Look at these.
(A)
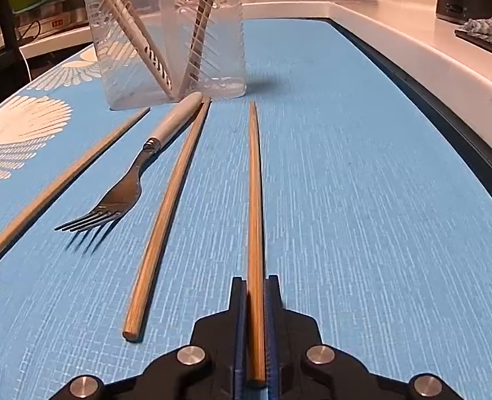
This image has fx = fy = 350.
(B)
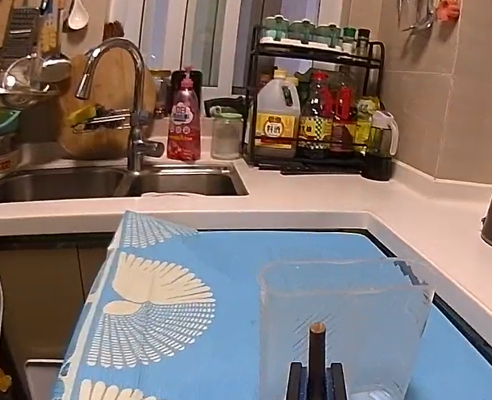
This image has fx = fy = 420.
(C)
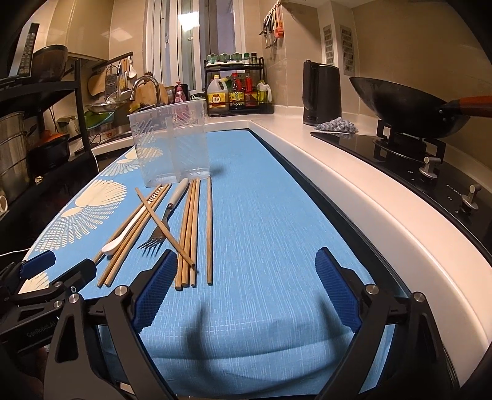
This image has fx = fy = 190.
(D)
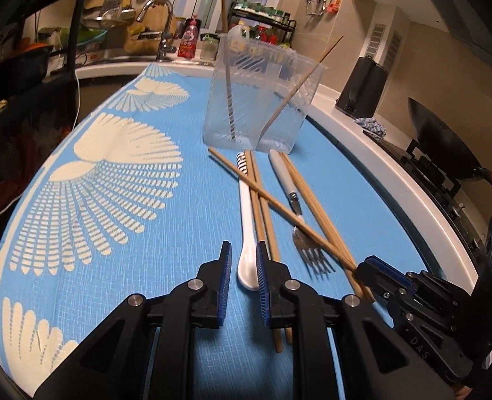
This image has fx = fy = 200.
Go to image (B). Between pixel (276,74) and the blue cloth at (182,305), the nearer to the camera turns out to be the blue cloth at (182,305).
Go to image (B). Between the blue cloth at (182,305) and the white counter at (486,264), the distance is 486 millimetres.
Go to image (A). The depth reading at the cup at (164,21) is 275 millimetres.
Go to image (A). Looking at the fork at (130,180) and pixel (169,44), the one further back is pixel (169,44).
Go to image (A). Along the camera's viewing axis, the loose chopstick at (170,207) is 175 millimetres out.
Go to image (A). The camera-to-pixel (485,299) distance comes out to 114 millimetres.
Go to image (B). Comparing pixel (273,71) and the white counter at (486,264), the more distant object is pixel (273,71).
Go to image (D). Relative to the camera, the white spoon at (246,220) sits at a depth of 171 millimetres.
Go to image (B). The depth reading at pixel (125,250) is 655 millimetres.
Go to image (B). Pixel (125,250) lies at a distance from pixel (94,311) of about 179 millimetres.
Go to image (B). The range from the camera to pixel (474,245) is 679 millimetres.
